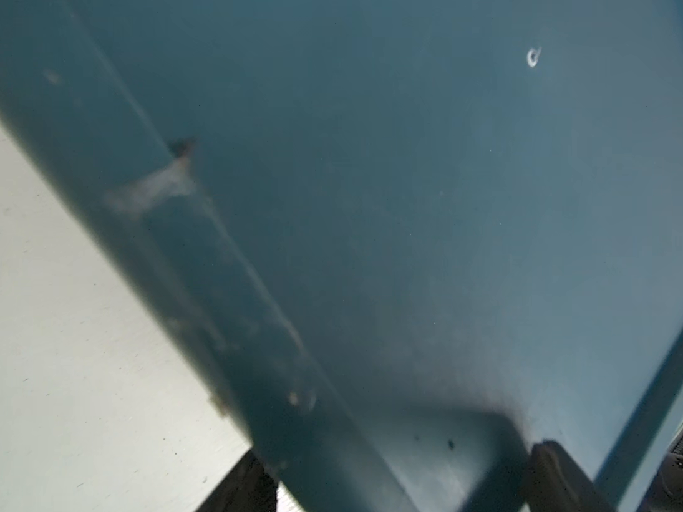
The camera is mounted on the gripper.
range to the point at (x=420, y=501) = 9 centimeters
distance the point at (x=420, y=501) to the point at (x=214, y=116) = 8 centimeters
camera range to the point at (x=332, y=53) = 8 centimeters
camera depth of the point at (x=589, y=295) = 11 centimeters
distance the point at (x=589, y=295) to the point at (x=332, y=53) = 9 centimeters
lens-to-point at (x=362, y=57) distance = 9 centimeters
